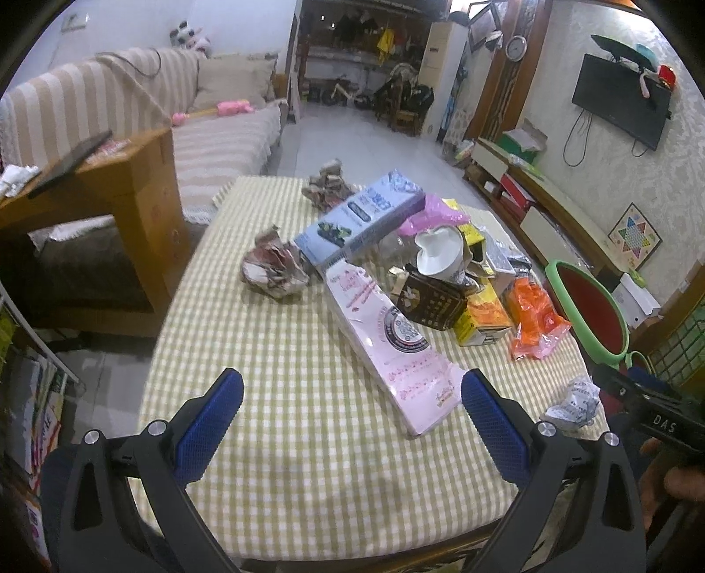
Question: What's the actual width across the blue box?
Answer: 5.9 cm

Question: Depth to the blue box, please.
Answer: 28.1 cm

